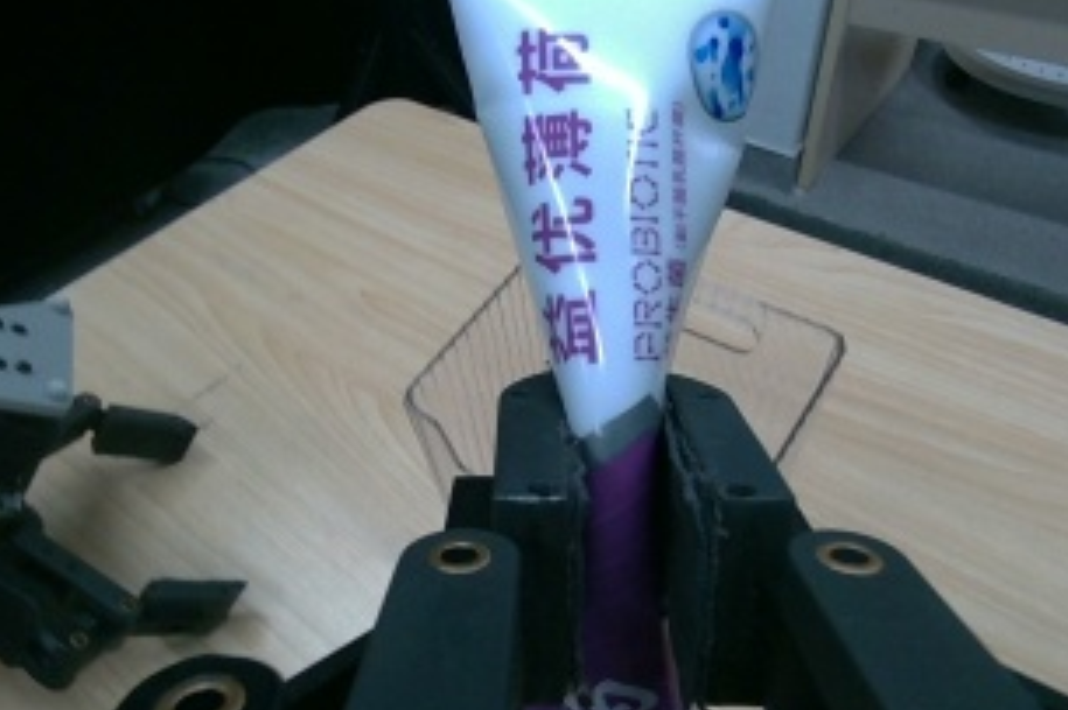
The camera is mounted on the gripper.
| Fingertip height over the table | 8 inches |
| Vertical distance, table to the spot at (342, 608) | 0 inches |
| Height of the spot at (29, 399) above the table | 4 inches |
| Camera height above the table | 11 inches |
